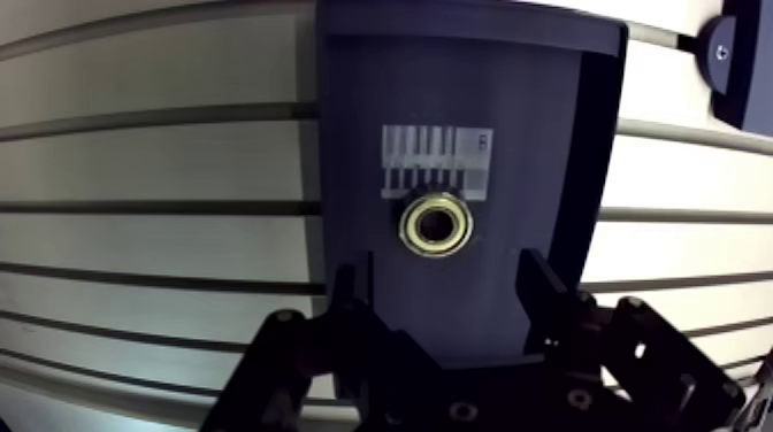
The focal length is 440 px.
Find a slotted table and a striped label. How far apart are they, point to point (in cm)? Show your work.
Slotted table: pixel (150, 161), depth ≈ 20.9 cm
Striped label: pixel (437, 161), depth ≈ 20.0 cm
Gap in the image plane ≈ 14.6 cm
Depth gap = 20.9 - 20.0 = 0.9 cm
Straight-line distance = sqrt(gap in the image plane^2 + depth gap^2) = sqrt(14.6^2 + 0.9^2) = 14.6 cm
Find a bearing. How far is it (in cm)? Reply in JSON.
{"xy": [435, 226], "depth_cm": 20.9}
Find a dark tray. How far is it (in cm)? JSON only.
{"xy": [344, 114], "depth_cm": 19.0}
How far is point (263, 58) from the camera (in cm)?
18.5
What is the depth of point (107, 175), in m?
0.21
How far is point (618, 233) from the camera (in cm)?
22.4
